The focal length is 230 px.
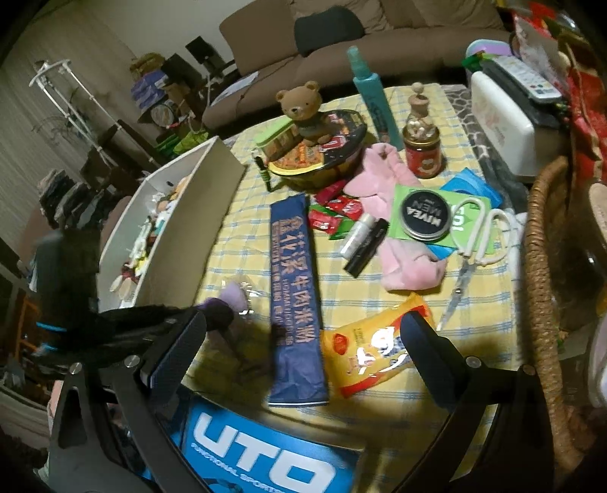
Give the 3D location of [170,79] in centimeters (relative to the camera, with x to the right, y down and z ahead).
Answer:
(-108.2, -135.5, 133.8)

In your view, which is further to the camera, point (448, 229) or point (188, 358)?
point (448, 229)

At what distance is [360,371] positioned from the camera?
0.174m

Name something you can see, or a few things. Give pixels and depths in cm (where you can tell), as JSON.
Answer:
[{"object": "Nivea tin", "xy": [425, 214], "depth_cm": 21.5}, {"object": "wicker basket", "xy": [543, 266]}, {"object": "black tube", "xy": [366, 247], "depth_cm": 24.3}, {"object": "bear", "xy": [304, 110], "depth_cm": 26.5}, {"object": "yellow snack packet", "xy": [372, 353], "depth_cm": 17.6}, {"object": "pink cloth", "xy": [410, 266], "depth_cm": 18.6}]

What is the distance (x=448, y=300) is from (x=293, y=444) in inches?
7.23

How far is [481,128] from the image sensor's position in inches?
9.81

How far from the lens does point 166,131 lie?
1.571 meters

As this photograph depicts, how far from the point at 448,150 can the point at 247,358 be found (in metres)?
0.384

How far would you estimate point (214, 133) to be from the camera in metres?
1.175

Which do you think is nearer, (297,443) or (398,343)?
(297,443)

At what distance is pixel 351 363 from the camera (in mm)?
184

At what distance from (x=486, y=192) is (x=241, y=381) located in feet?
1.188

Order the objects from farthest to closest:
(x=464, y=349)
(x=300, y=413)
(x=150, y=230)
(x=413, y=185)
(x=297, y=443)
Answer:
(x=150, y=230) > (x=413, y=185) > (x=300, y=413) > (x=464, y=349) > (x=297, y=443)

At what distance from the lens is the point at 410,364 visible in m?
0.161

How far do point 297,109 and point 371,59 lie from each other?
754 mm

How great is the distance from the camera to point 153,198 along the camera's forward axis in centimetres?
51.6

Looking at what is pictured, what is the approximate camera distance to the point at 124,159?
4.304ft

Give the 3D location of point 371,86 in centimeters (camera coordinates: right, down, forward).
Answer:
(8.4, -19.2, 22.8)
